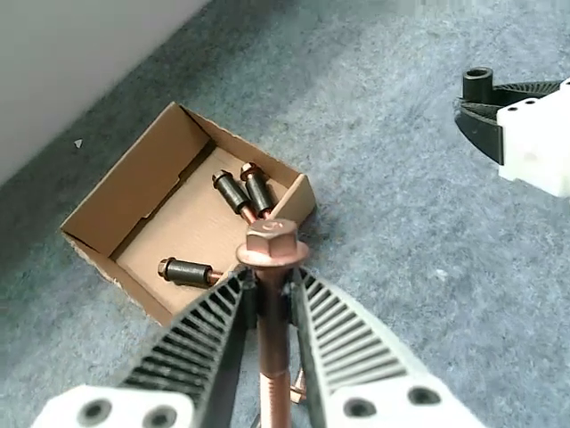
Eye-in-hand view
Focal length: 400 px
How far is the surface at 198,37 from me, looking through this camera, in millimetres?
480 millimetres
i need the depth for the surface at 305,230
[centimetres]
34.6 centimetres
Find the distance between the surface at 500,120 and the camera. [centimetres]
21.0 centimetres
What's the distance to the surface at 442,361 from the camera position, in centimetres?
28.0 centimetres
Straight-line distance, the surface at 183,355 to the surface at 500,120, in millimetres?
198 millimetres
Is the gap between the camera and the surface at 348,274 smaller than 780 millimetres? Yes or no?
yes
